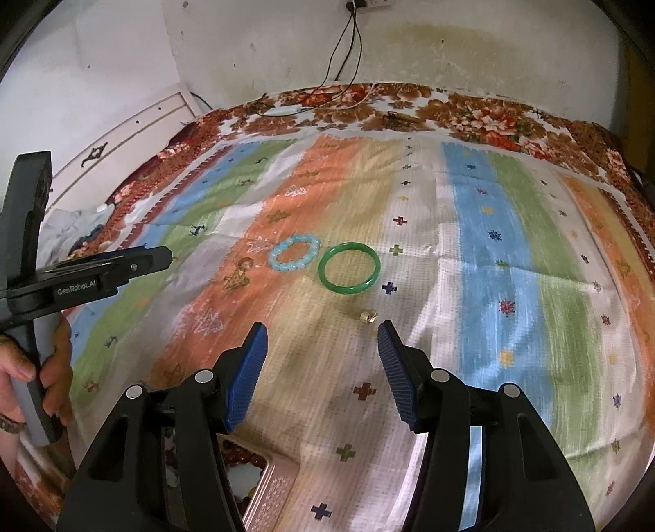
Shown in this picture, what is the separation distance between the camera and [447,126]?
0.572 meters

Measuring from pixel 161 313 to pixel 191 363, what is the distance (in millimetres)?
97

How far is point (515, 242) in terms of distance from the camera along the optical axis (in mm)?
280

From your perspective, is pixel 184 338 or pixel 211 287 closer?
pixel 184 338

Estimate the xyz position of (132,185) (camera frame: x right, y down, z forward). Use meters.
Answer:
(-0.663, -0.280, 0.637)

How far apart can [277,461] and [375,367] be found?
0.124 meters

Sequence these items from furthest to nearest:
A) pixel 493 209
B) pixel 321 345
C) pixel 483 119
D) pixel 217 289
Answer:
pixel 483 119, pixel 493 209, pixel 217 289, pixel 321 345

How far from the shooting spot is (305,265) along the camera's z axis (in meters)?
0.310

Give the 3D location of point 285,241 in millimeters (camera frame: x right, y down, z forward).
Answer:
(-58, -37, 346)

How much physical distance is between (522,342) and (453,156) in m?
0.426

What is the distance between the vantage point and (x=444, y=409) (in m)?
0.061

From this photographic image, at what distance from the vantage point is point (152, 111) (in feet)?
2.537

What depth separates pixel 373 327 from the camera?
0.790 feet

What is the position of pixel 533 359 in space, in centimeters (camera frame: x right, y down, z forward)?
(21.3, 9.4, 18.1)

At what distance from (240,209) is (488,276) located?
40.2 centimetres

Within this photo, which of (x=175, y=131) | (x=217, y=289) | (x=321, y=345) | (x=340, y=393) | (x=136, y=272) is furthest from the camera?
(x=175, y=131)

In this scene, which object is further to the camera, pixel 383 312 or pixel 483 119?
pixel 483 119

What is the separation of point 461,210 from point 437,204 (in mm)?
39

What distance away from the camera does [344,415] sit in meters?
0.186

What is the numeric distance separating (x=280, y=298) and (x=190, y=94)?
1299 mm

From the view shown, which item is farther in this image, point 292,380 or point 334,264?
point 334,264

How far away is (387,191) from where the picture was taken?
0.392 m

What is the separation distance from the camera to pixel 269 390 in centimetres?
20.9
